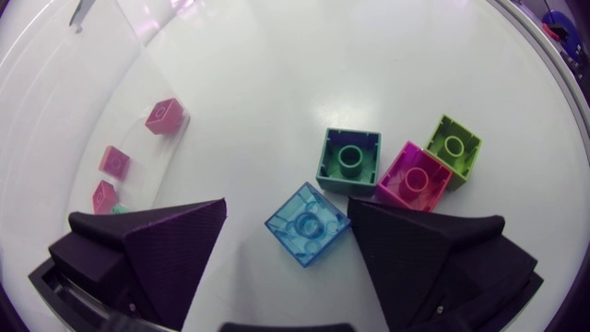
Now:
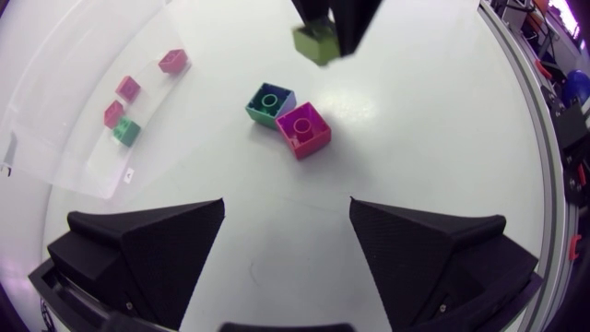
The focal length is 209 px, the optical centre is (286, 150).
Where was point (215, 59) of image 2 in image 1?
[220, 103]
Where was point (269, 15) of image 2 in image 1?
[271, 36]
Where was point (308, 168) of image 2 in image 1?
hidden
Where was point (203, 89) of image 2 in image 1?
[217, 148]
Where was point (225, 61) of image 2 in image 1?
[235, 103]
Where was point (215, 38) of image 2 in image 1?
[211, 76]
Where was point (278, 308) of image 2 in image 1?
out of view
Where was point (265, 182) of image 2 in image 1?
hidden
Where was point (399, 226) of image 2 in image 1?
on the gripper
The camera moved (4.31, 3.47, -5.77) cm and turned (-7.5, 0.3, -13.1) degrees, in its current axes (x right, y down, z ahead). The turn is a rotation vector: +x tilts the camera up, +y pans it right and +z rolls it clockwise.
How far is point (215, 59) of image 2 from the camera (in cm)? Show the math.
Same point in image 1: (220, 103)
Lens distortion: too large to triangulate
Depth ≈ 25.3 cm
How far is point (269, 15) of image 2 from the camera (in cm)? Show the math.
Same point in image 1: (271, 36)
Lens distortion: too large to triangulate
Depth ≈ 27.9 cm
